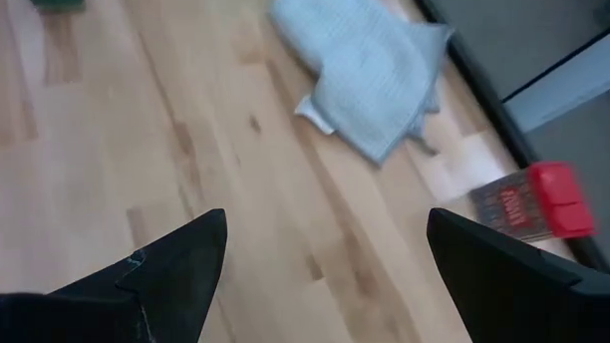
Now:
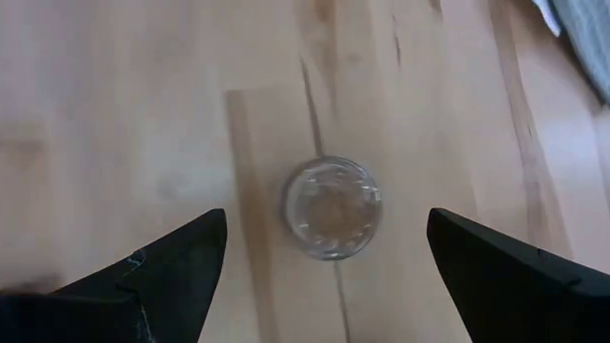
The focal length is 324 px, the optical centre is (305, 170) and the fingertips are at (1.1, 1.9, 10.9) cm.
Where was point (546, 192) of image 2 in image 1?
[354, 227]
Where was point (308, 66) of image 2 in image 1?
[181, 182]
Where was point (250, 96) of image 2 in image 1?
[145, 209]
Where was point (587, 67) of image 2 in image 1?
[356, 146]
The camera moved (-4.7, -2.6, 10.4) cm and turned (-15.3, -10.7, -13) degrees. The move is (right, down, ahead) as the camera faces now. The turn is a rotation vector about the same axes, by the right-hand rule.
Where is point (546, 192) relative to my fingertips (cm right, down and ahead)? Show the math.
Match in image 1: (354, 227)
Lens distortion: small
Corrected for the turn = (354, 227) rotated by (15.3, 10.7, 13) degrees = (412, 158)
Shift in x = 412 - 546 = -134 px
Pixels from centre = 412 - 305 = 107 px
Depth = (focal length * move right - pixels from centre * move ahead) / shift = (324 * (-4.7) - 107 * 10.4) / (-134) = (-1522.8 - 1112.8) / (-134) = -2635.6 / (-134) = 19.7 cm
Right of the camera ~ 14.9 cm
Down from the camera ~ 1.4 cm
From the fingertips = (right, down, depth) - fingertips = (14.9, 1.4, 19.7) - (1.1, 1.9, 10.9) = (13.8, -0.5, 8.8) cm
Between the fingers? no
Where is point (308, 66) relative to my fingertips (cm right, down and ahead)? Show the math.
Match in image 1: (181, 182)
Lens distortion: small
Corrected for the turn = (181, 182) rotated by (15.3, 10.7, 13) degrees = (253, 75)
Shift in x = 253 - 308 = -55 px
Pixels from centre = 253 - 305 = -52 px
Depth = (focal length * move right - pixels from centre * move ahead) / shift = (324 * (-4.7) - (-52) * 10.4) / (-55) = (-1522.8 - (-540.8)) / (-55) = -982 / (-55) = 17.9 cm
Right of the camera = (x - centre x) * depth / focal length = (308 - 305) * 17.9 / 324 = 0.2 cm
Down from the camera = (y - centre y) * depth / focal length = (66 - 170) * 17.9 / 324 = -5.7 cm
From the fingertips = (right, down, depth) - fingertips = (0.2, -5.7, 17.9) - (1.1, 1.9, 10.9) = (-0.9, -7.6, 7.0) cm
Between the fingers? no
